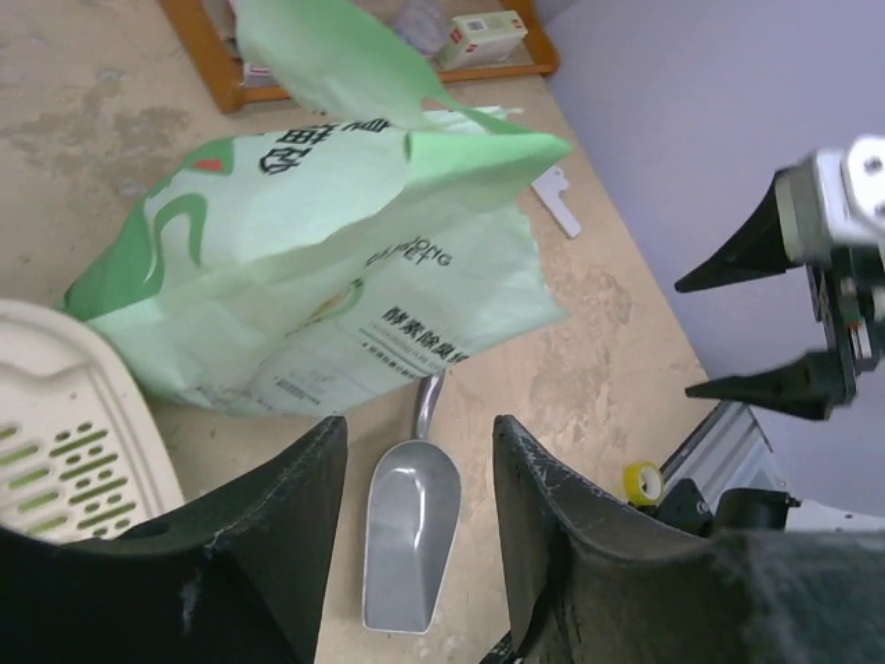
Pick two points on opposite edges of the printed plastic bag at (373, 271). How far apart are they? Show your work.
Actual span ≈ 20.0 cm
Endpoints: (186, 159), (493, 343)
Span in pixels = √((493 − 186)² + (343 − 159)²) = 358 px
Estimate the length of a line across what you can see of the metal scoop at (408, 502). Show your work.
Actual span ≈ 7.3 cm
Endpoints: (369, 499), (459, 506)
Span in pixels = √((459 − 369)² + (506 − 499)²) = 90 px
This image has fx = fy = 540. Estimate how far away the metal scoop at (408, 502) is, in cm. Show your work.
Depth = focal length × actual span / span in pixels = 540 × 7.3 / 90 = 43.8 cm
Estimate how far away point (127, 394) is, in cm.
29.2
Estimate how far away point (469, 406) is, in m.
0.52
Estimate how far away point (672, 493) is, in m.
0.61
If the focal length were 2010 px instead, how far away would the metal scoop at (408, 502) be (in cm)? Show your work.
Depth = focal length × actual span / span in pixels = 2010 × 7.3 / 90 = 163.0 cm
